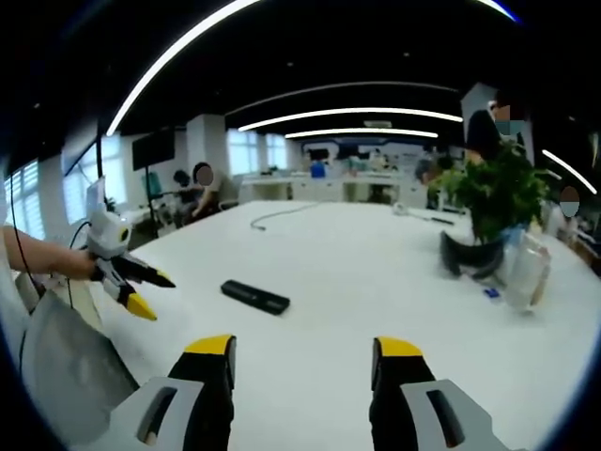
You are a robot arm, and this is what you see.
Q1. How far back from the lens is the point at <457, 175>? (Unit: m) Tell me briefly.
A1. Close to 0.423 metres.

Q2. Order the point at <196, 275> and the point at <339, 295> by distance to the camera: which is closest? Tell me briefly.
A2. Should be the point at <339, 295>.

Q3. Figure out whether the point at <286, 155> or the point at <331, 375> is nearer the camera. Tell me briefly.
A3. It looks like the point at <331, 375> is nearer.

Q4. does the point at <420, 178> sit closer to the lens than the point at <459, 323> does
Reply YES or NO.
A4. NO

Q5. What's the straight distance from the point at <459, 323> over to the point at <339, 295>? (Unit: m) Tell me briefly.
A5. It comes to 0.230 metres.

